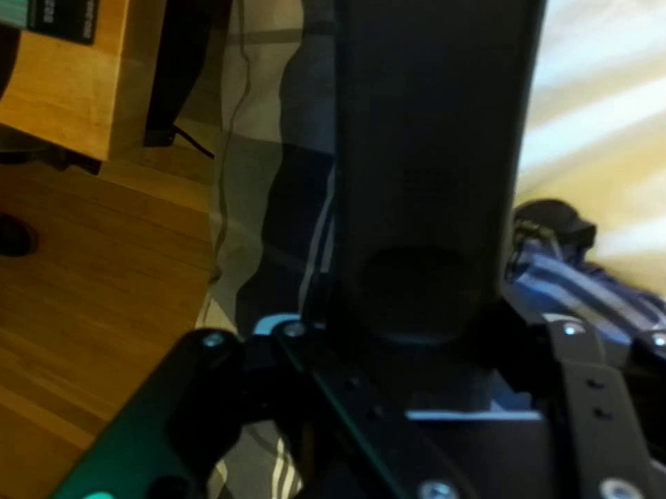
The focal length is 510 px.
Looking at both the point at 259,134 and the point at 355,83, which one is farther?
the point at 259,134

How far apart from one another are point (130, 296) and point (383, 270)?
119.6 centimetres

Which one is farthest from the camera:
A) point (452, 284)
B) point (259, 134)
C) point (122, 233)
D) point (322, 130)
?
point (122, 233)

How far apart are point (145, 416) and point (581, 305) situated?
19.7 centimetres

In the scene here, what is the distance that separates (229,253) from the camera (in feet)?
1.385

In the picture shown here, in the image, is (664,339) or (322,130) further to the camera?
(322,130)

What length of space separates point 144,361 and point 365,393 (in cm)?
126.9

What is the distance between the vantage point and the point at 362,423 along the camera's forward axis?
85 mm

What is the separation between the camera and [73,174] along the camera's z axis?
47.25 inches

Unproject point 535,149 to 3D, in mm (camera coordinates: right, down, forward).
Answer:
(93, -46, 240)

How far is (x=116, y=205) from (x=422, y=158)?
117.8 centimetres

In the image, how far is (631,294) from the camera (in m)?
0.228

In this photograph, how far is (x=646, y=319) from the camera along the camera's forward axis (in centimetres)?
22.2

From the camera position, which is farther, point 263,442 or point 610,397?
point 263,442

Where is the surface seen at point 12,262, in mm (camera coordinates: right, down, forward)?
(-865, 34, 1329)

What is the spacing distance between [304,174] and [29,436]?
153.4cm

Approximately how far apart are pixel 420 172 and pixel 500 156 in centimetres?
1.9

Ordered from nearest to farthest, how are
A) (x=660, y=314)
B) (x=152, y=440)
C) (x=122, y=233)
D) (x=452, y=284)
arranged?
1. (x=152, y=440)
2. (x=452, y=284)
3. (x=660, y=314)
4. (x=122, y=233)

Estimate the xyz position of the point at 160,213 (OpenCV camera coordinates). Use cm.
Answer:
(-39.3, -8.3, 113.9)

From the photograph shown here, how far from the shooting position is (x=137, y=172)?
113.8 cm

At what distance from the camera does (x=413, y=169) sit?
129 millimetres

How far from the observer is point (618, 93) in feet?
0.739

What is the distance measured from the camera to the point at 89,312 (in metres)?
1.273
